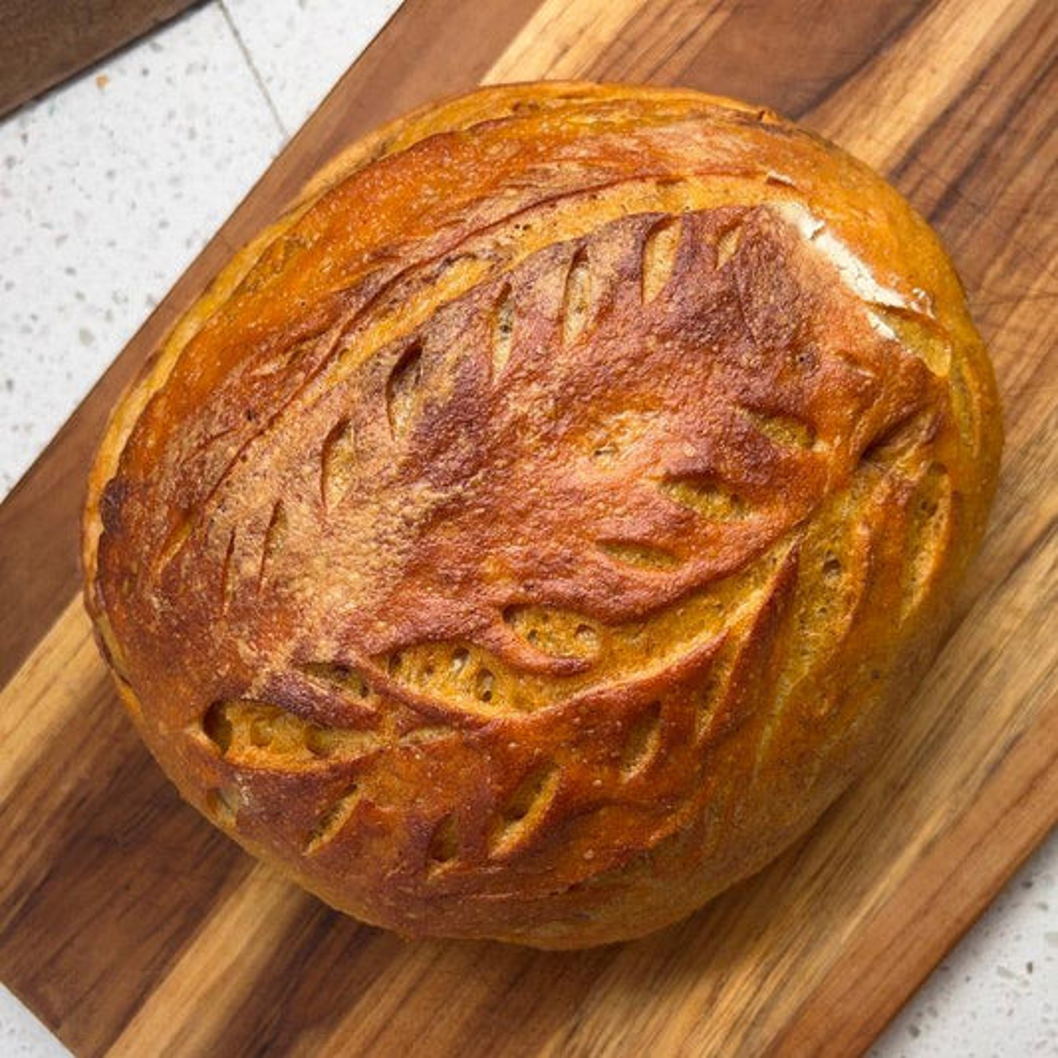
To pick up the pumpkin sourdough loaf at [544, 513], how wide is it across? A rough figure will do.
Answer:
204 mm
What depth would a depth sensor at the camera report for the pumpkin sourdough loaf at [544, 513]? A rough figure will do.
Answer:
537 mm
